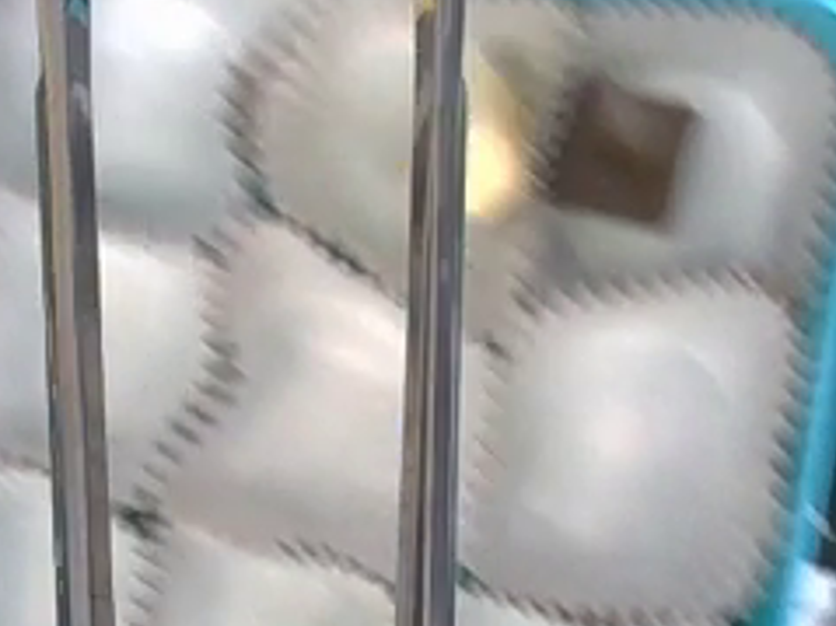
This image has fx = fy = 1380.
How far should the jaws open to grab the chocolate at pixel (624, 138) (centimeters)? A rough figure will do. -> 3
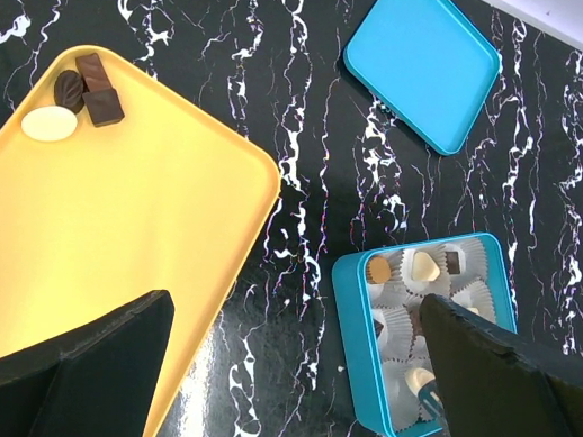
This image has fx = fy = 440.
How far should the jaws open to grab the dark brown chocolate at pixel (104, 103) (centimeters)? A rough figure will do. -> 3
